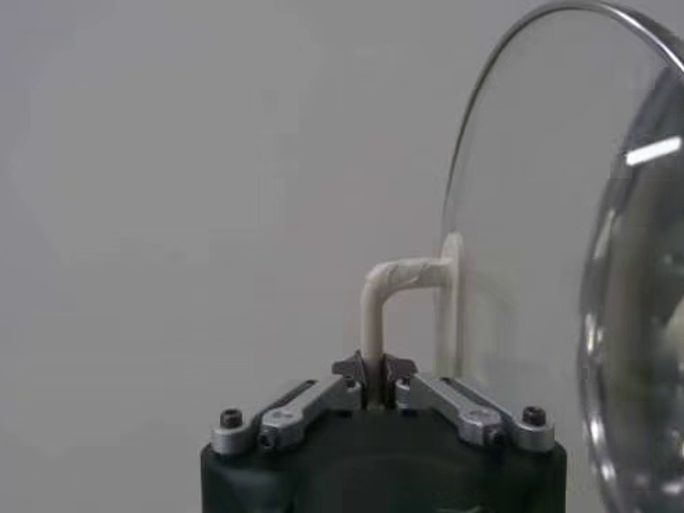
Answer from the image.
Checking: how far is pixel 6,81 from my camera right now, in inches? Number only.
24.2
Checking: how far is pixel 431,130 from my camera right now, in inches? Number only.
22.4
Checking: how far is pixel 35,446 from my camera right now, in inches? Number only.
20.0
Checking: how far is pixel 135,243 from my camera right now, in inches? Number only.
21.9
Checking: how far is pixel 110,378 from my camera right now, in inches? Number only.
20.4
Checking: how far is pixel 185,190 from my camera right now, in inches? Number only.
22.4
